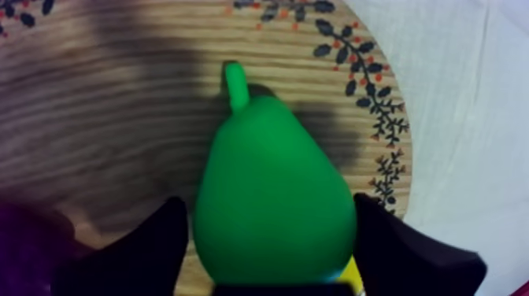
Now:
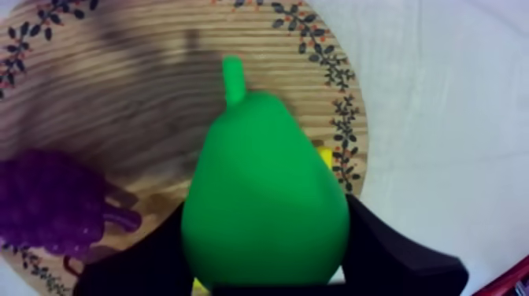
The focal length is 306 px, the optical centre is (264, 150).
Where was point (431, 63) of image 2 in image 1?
[484, 106]
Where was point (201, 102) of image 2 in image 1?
[201, 155]
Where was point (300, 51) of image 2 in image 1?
[347, 92]
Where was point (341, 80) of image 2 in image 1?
[392, 132]
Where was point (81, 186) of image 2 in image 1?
[39, 265]
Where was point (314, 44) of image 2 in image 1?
[367, 84]
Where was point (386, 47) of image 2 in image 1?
[444, 87]
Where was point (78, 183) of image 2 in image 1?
[34, 261]
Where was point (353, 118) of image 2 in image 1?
[396, 178]
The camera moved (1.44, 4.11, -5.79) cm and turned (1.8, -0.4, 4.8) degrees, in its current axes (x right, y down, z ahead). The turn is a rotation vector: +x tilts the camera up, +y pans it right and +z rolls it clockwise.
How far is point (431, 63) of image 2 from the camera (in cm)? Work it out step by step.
In image 1: (484, 106)
Lens distortion: too large to triangulate
Depth by eye: about 25.8 cm
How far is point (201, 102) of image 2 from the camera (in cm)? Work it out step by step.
In image 1: (201, 155)
Lens distortion: small
Without the rotation = (201, 155) rotated by (-1.8, 0.4, -4.8) degrees = (204, 170)
Shift in y = 170 - 102 = 68 px
Pixels from centre = 170 - 150 = 20 px
Depth = (focal length * move down - pixels from centre * move ahead) / shift = (306 * 4.11 - 20 * (-5.79)) / 68 = (1257.66 - (-115.8)) / 68 = 1373.46 / 68 = 20.2 cm
